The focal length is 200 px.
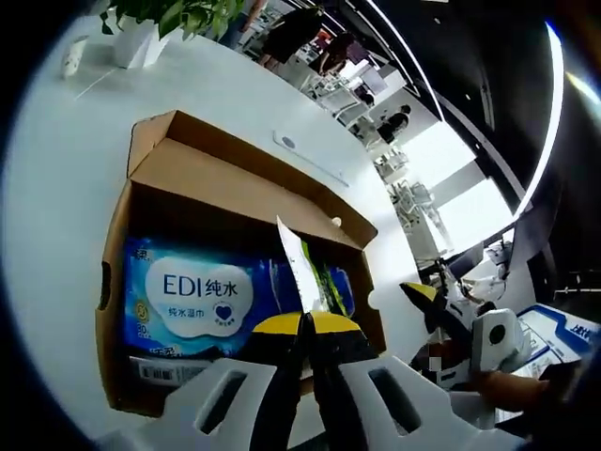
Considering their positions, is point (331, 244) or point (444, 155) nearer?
point (331, 244)

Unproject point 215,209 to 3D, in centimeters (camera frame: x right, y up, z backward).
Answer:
(-7.4, 1.1, -14.7)

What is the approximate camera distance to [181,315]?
132mm

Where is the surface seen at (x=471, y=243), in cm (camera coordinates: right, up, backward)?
(376.8, -47.4, -335.9)

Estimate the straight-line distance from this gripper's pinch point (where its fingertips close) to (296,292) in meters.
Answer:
0.091

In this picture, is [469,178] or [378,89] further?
[469,178]

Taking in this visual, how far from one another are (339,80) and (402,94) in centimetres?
359.2

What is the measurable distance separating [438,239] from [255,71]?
105.81 inches

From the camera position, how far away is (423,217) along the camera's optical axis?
207.3 centimetres

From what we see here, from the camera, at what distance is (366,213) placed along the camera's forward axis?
0.613 meters

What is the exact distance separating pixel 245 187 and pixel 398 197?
392.1 cm

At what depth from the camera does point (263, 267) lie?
208 mm

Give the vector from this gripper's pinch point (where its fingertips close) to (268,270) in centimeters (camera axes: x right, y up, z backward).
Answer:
(-4.0, -0.1, -8.5)

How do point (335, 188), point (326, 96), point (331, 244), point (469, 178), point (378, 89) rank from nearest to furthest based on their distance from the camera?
point (331, 244) < point (335, 188) < point (326, 96) < point (378, 89) < point (469, 178)

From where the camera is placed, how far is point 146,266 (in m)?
0.126

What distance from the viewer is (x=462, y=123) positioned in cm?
346.0

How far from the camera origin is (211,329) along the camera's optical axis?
5.73 inches

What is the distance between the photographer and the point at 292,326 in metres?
0.088

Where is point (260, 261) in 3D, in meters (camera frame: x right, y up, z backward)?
(-0.051, -0.042, -0.211)

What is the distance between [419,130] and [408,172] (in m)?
1.491

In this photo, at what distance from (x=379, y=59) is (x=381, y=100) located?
167.5cm

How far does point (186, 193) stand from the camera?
0.131 meters

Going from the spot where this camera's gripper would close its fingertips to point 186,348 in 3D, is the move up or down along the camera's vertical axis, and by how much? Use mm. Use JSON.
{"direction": "down", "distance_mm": 54}

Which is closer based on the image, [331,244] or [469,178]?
[331,244]

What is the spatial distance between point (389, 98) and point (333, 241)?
7113 mm

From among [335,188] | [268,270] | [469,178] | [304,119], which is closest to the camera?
[268,270]

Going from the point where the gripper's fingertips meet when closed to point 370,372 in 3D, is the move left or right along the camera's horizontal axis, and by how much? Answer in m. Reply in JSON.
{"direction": "right", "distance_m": 0.024}
